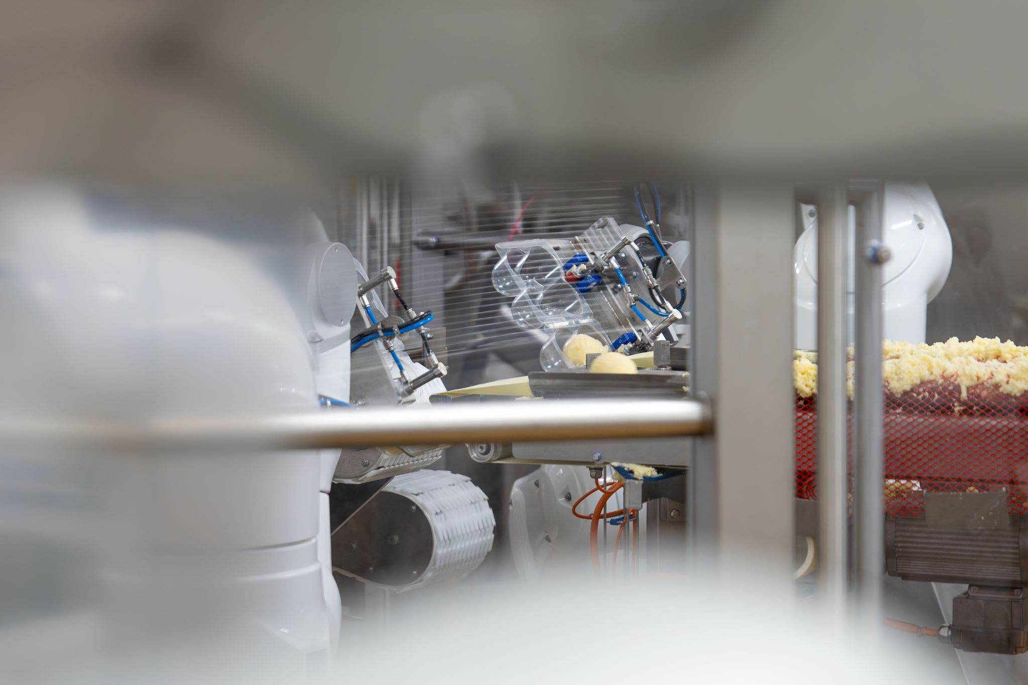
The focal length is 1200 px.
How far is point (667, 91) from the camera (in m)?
0.850
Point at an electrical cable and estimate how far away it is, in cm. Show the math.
Pixel: (596, 527)
Endpoints: (592, 569), (619, 483)
Span in the image = √((619 - 592)² + (569 - 483)²) = 90 px
Actual span ≈ 17.5 cm
Distance = focal length · actual span / span in the image = 1200 · 17.5 / 90 = 233.3 cm
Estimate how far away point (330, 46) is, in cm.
84.0
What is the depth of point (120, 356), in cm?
88.5
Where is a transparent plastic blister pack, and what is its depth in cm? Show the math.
Pixel: (556, 293)
Endpoints: (546, 239), (572, 367)
Span in the image = √((572 - 546)² + (367 - 239)²) = 131 px
Actual span ≈ 27.2 cm
Distance = focal length · actual span / span in the image = 1200 · 27.2 / 131 = 249.2 cm
